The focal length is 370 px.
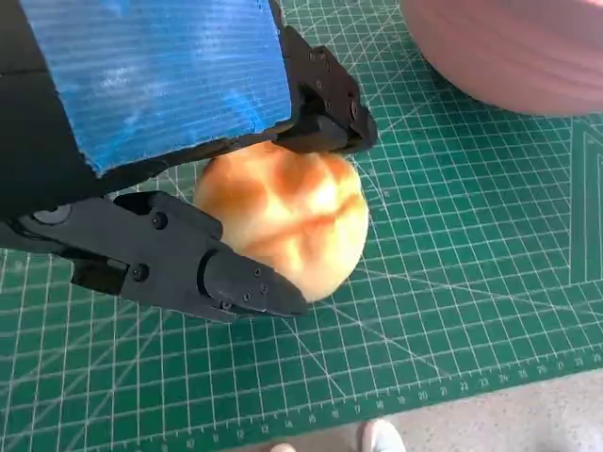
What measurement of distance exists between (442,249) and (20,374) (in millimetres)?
195

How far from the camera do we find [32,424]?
0.454ft

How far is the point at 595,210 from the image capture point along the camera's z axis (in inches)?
8.24

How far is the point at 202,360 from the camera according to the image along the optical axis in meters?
0.154

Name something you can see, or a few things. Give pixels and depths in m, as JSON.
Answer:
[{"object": "bun", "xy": [287, 217], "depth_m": 0.132}]

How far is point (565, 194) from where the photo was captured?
0.212 m

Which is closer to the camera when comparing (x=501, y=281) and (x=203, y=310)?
(x=203, y=310)

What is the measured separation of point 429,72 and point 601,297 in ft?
0.544

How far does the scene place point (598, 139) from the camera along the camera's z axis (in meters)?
0.235

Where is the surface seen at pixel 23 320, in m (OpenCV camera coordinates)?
(-0.116, 0.039, 0.154)

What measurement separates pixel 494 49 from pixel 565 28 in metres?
0.029

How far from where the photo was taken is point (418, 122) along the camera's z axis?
226 mm

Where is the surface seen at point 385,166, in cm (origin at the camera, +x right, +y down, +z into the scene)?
(4.8, -3.5, 20.8)

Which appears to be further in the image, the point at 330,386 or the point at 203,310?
the point at 330,386

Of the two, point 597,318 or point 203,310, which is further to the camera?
point 597,318

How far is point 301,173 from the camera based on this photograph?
0.443 ft

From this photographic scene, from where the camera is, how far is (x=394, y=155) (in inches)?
8.35

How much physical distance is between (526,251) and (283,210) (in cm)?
14.1
